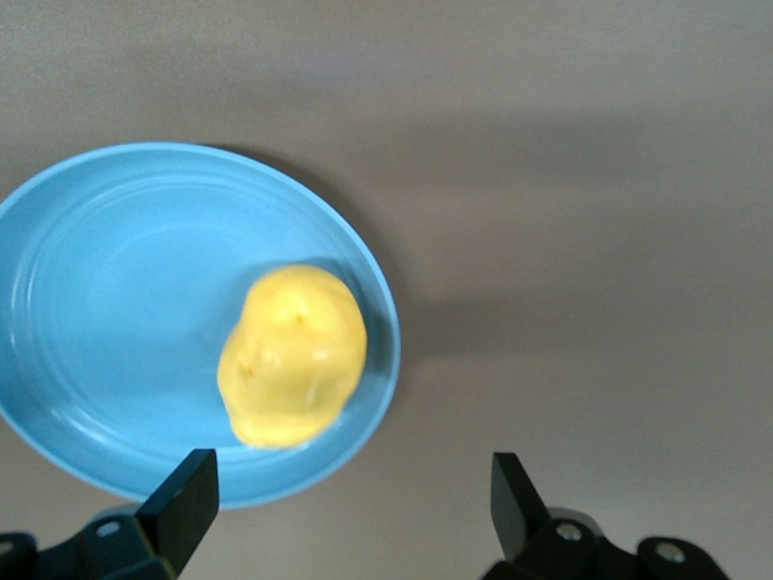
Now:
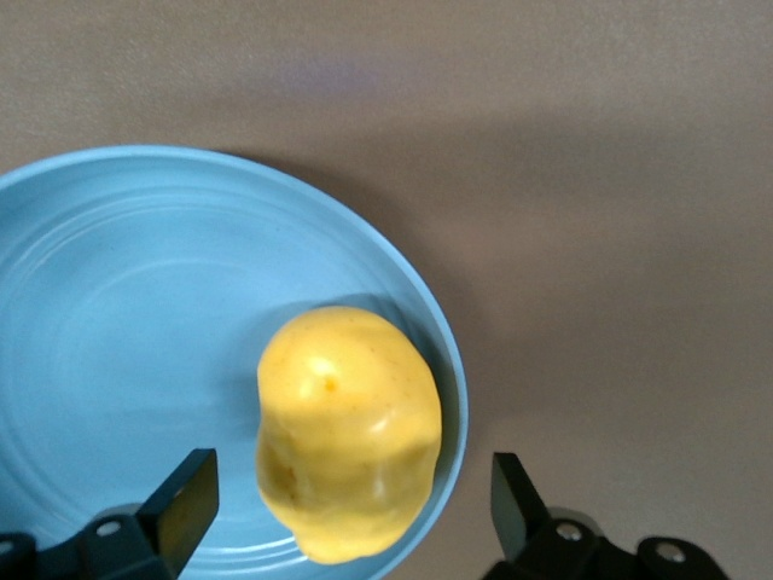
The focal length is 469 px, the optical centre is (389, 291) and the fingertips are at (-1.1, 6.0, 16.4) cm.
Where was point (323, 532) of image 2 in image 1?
[258, 420]
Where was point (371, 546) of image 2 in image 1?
[287, 437]
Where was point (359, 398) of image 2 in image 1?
[317, 333]
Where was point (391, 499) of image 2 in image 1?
[313, 406]
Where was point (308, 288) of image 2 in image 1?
[285, 250]
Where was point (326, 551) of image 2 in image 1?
[254, 434]
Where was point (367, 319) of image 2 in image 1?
[328, 277]
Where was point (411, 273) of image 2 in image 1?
[363, 247]
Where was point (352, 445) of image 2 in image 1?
[302, 363]
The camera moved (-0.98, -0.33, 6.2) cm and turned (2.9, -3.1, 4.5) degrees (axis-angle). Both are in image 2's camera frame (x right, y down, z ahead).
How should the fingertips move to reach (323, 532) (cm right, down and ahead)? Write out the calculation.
Match in image 1: (258, 420)
Lens distortion: small
Corrected for the turn = (258, 420) rotated by (-2.9, 3.1, -4.5) degrees = (295, 453)
Shift in y = 453 - 532 = -79 px
Pixels from centre = 453 - 291 = 162 px
Depth = (focal length * move down - pixels from centre * move ahead) / shift = (469 * (-0.33) - 162 * 6.2) / (-79) = (-154.77 - 1004.4) / (-79) = -1159.17 / (-79) = 14.7 cm
Right of the camera = (x - centre x) * depth / focal length = (323 - 389) * 14.7 / 469 = -2.1 cm
Down from the camera = (y - centre y) * depth / focal length = (532 - 291) * 14.7 / 469 = 7.6 cm
From the fingertips = (right, down, depth) - fingertips = (-2.1, 7.6, 14.7) - (-1.1, 6.0, 16.4) = (-1.0, 1.6, -1.7) cm
If I closed now, would that point be between the fingertips? maybe
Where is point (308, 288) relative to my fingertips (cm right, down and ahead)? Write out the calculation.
Match in image 1: (285, 250)
Lens distortion: small
Corrected for the turn = (285, 250) rotated by (-2.9, 3.1, -4.5) degrees = (310, 281)
Shift in y = 281 - 288 = -7 px, too small to triangulate
Depth: about 17.2 cm
Right of the camera = (x - centre x) * depth / focal length = (308 - 389) * 17.2 / 469 = -3.0 cm
Down from the camera = (y - centre y) * depth / focal length = (288 - 291) * 17.2 / 469 = -0.1 cm
From the fingertips = (right, down, depth) - fingertips = (-3.0, -0.1, 17.2) - (-1.1, 6.0, 16.4) = (-1.9, -6.1, 0.8) cm
If I closed now, would that point be between the fingertips? no
